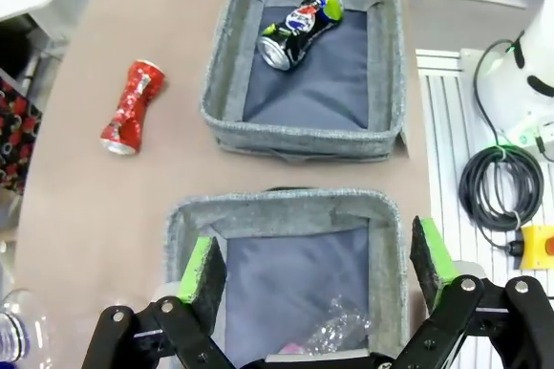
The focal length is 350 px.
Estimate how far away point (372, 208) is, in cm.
32.4
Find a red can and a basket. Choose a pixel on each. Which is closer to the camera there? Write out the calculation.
Red can: at (134, 106), depth ≈ 41.5 cm
Basket: at (301, 139), depth ≈ 35.9 cm
Compare the depths: 35.9 < 41.5
Closer: basket
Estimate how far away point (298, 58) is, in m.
0.455
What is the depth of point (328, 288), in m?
0.364
